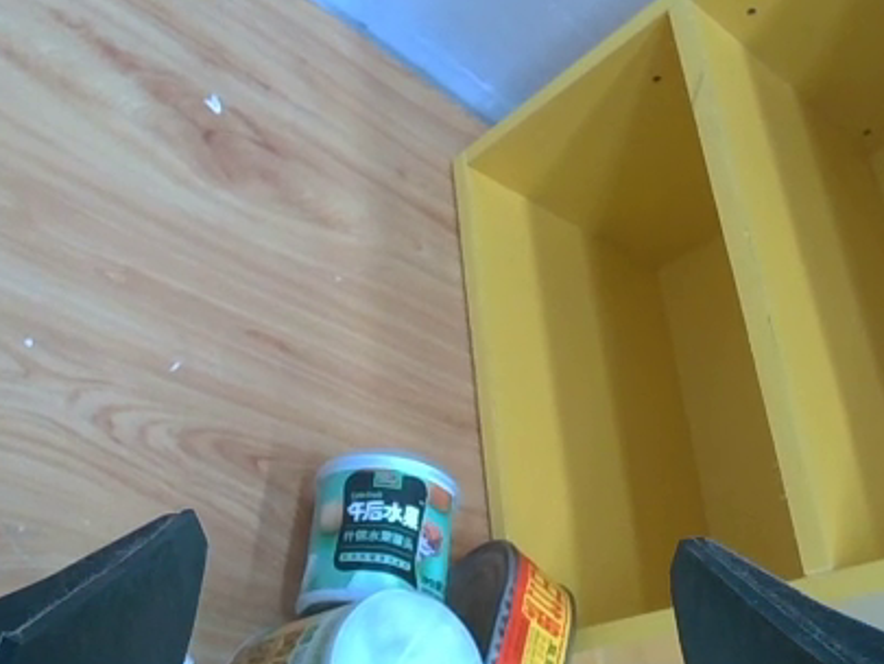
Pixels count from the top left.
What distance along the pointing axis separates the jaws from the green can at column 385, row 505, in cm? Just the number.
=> 13.4
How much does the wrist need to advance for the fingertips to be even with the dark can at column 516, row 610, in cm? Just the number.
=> 11.3
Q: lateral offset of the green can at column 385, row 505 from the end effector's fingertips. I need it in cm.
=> 2.5 to the left
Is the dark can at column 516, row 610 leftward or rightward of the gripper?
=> right
